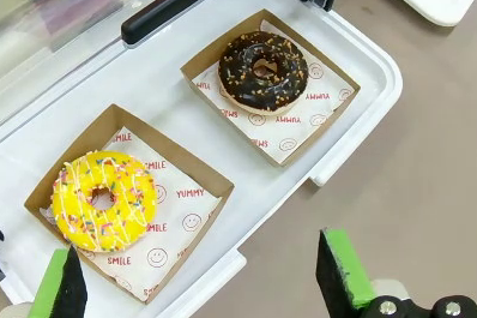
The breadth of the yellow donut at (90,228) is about 9.2 cm.
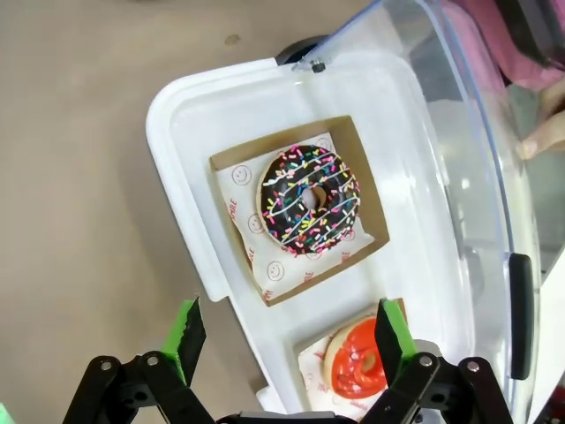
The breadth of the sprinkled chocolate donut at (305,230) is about 8.8 cm.
